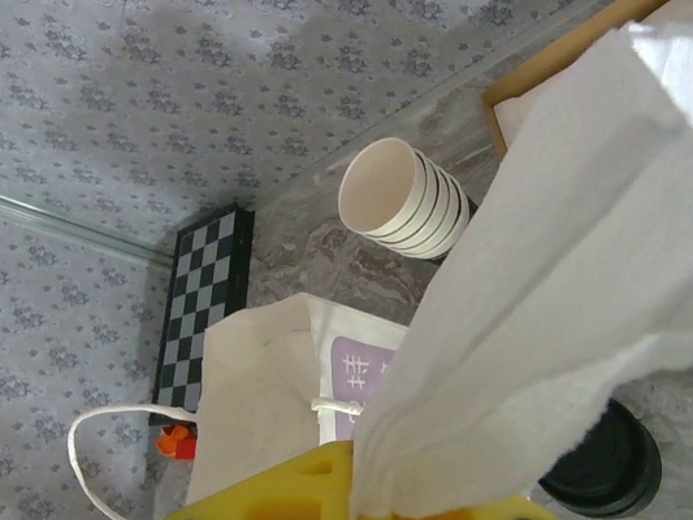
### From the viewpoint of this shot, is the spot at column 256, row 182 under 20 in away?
no

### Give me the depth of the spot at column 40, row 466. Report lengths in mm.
The camera is 773 mm from the spot at column 40, row 466.

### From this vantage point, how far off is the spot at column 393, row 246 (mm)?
Close to 457 mm.

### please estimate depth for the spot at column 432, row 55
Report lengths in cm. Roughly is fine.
Somewhere near 66 cm.

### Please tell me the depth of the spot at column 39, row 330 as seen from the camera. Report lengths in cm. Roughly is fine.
Estimated at 84 cm.

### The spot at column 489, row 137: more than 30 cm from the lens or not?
yes

